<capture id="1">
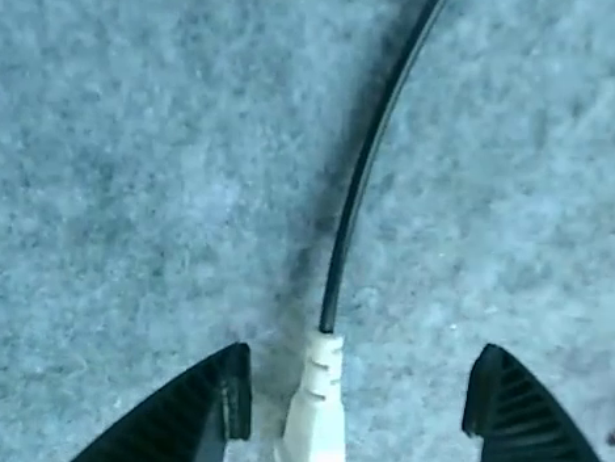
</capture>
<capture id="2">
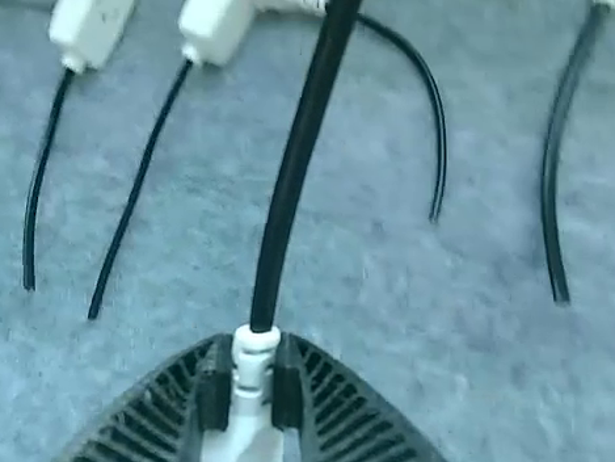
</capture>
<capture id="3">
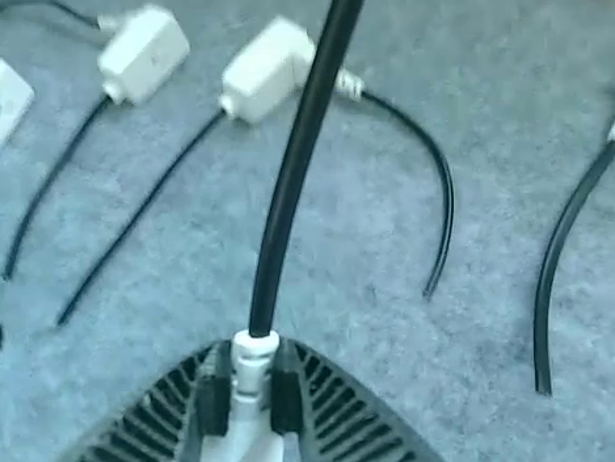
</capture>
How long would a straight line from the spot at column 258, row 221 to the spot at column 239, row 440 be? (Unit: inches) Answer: Straight line: 6.4in.
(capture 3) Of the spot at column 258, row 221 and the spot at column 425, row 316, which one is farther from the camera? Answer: The spot at column 258, row 221, by depth.
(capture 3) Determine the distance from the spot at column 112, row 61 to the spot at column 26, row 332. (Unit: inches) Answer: Roughly 5.8in in a straight line.
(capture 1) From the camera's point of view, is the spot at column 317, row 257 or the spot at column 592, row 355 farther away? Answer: the spot at column 592, row 355
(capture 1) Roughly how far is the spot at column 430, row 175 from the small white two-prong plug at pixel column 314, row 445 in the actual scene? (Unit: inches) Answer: My estimate is 2.6in.
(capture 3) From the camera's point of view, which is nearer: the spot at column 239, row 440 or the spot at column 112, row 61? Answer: Closer: the spot at column 239, row 440
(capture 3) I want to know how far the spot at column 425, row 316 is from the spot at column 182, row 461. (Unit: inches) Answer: Around 6.3in.
